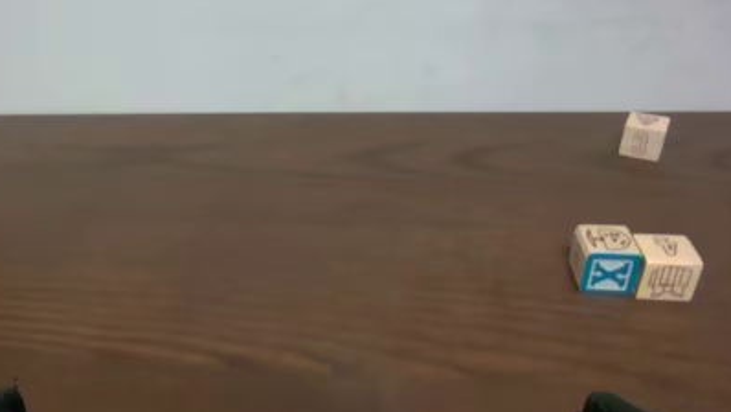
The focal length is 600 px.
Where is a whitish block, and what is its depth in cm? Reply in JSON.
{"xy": [647, 127], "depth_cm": 47.7}
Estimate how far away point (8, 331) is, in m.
0.362
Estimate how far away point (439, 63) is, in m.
0.573
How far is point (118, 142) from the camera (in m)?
0.586
